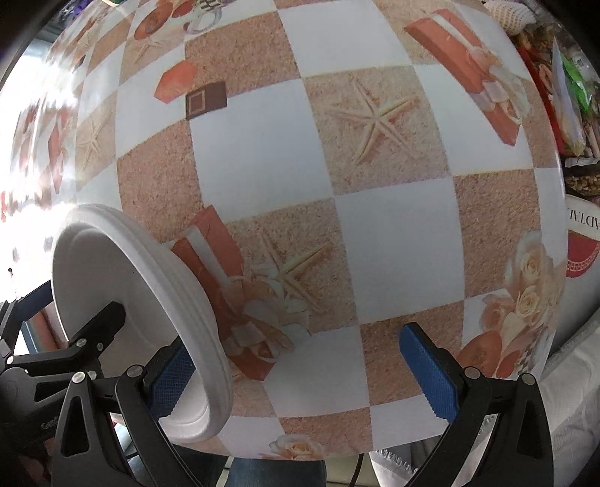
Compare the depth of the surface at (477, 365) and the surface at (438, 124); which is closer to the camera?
the surface at (438, 124)
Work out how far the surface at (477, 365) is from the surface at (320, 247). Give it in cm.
I get 14.4cm.
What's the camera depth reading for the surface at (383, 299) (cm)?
The surface at (383, 299) sits about 11.7cm away.
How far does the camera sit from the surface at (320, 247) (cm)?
It's roughly 11.5cm from the lens.
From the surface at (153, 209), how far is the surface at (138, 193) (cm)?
Best guess: 1.8cm.
